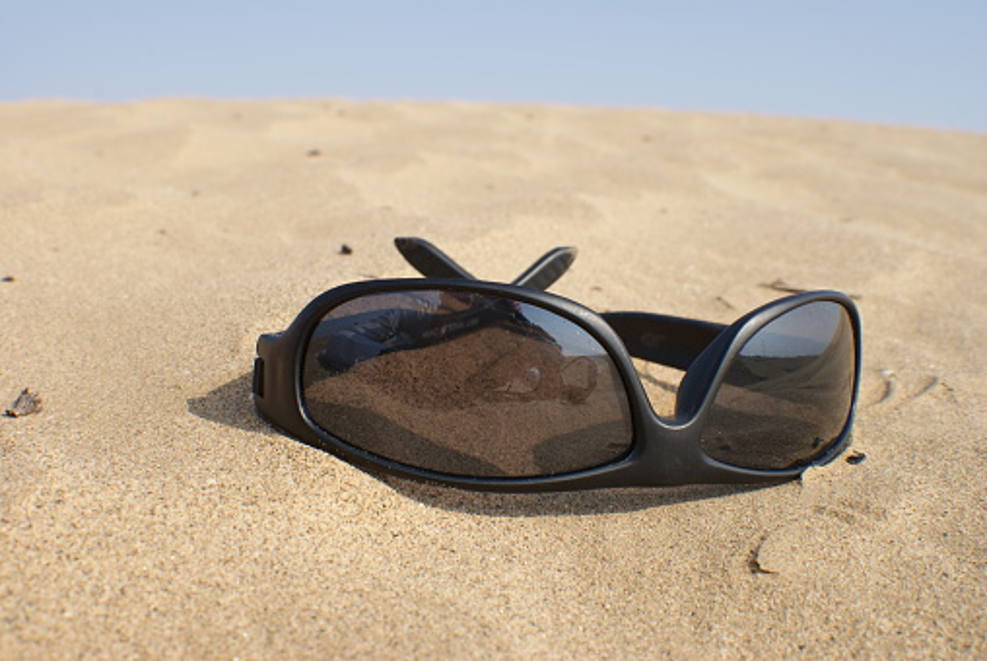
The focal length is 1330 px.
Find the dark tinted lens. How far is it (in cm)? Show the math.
Position in the image: (467, 383)
Edges: (307, 360), (626, 411)
Span in pixels = √((626 − 307)² + (411 − 360)²) = 323 px
Real span ≈ 6.5 cm
Depth = focal length × real span / span in pixels = 1330 × 6.5 / 323 = 26.8 cm
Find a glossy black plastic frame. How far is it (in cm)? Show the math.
Position in the image: (616, 337)
Edges: (255, 372), (855, 395)
Span in pixels = √((855 − 255)² + (395 − 372)²) = 600 px
Real span ≈ 12.5 cm
Depth = focal length × real span / span in pixels = 1330 × 12.5 / 600 = 27.7 cm
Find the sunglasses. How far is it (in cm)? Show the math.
Position in the image: (556, 385)
Edges: (259, 368), (853, 397)
Span in pixels = √((853 − 259)² + (397 − 368)²) = 595 px
Real span ≈ 12.2 cm
Depth = focal length × real span / span in pixels = 1330 × 12.2 / 595 = 27.3 cm
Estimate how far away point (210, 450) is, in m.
0.273
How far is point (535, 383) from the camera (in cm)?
26.8
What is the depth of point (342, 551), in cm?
25.0
